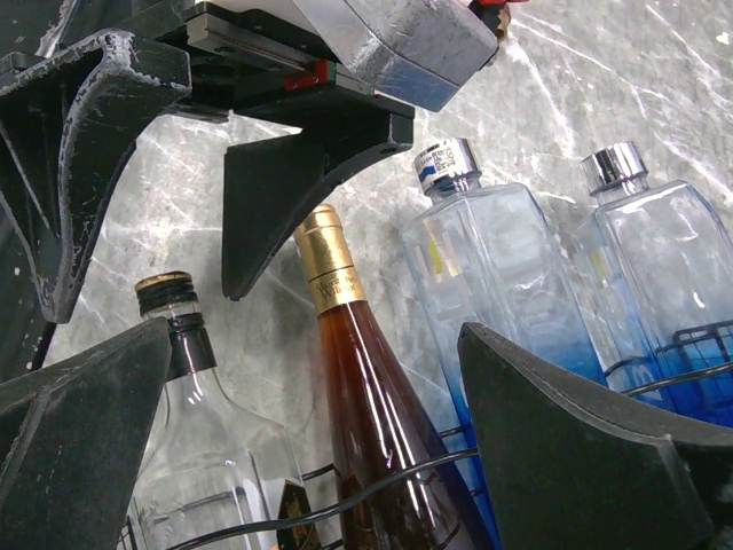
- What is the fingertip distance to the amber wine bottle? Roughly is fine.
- That's about 14 centimetres.
